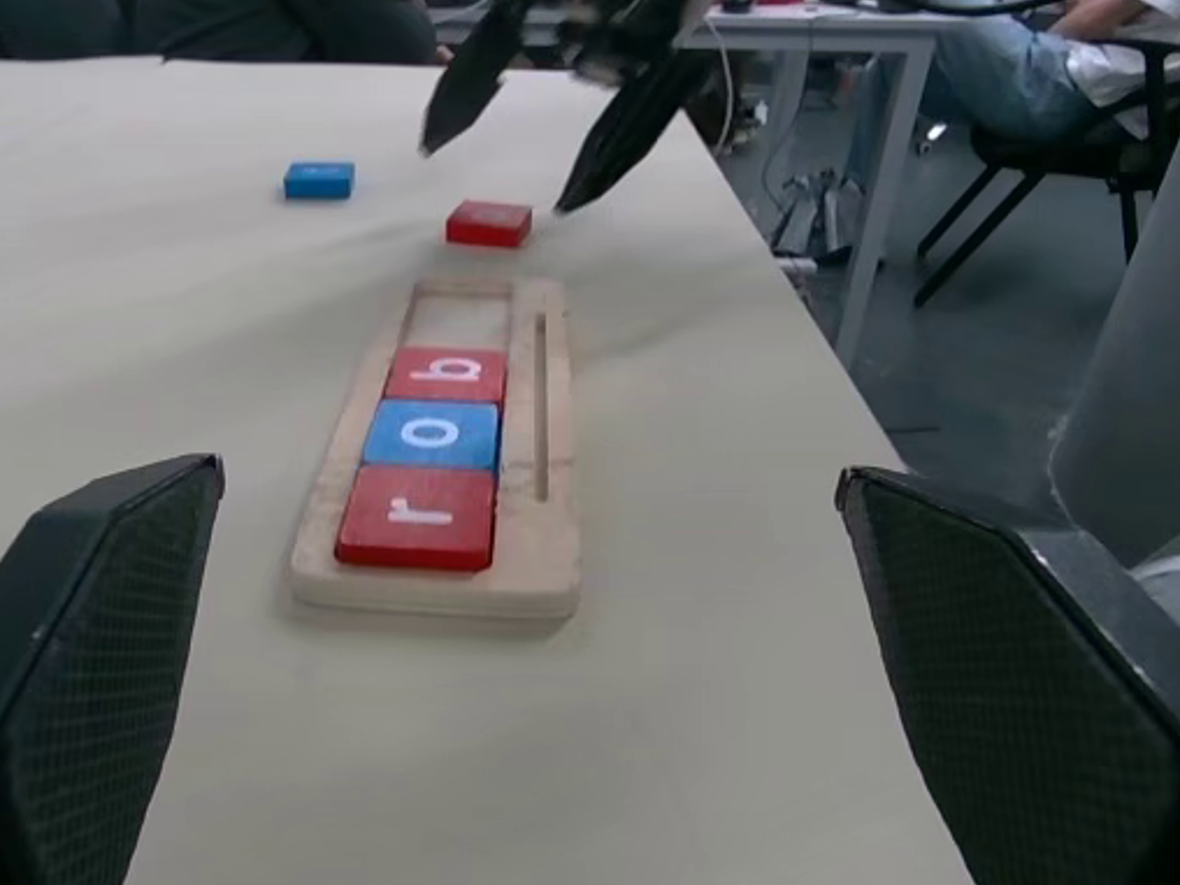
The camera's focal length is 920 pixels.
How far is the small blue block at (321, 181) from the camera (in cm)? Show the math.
Actual span ≈ 3.1 cm
Opposite edges: (284, 181), (354, 181)
Span in the image = 354 − 284 = 70 px
Depth = focal length × actual span ÷ span in the image = 920 × 3.1 ÷ 70 = 40.7 cm
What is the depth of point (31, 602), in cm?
6.6
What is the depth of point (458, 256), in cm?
35.3
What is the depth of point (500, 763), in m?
0.150
